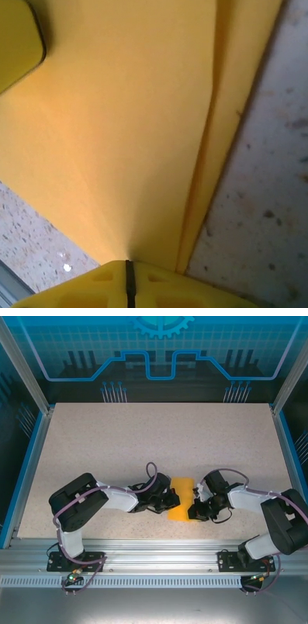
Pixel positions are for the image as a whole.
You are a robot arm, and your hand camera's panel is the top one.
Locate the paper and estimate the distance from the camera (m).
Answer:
[125, 130], 0.072 m

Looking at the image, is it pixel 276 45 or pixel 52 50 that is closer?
pixel 276 45

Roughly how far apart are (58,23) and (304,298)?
3.19 inches

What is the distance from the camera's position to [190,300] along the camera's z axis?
0.068 meters

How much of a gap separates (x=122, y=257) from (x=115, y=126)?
4.4 centimetres

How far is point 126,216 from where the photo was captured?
8.4cm

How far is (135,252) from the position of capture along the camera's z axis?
0.088 metres

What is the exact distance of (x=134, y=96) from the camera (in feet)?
0.218

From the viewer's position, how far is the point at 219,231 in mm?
69

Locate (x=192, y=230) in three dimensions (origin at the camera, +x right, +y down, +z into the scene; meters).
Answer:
(0.009, 0.018, 0.073)

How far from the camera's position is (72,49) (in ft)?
0.236

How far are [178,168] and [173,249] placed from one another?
0.078 feet

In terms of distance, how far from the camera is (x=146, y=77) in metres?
0.063

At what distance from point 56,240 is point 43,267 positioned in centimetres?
3.2

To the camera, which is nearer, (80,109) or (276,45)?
(276,45)

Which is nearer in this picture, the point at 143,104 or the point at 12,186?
the point at 143,104

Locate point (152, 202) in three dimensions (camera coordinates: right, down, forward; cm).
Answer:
(-0.1, 1.2, 7.6)

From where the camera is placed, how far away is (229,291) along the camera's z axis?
0.074 meters
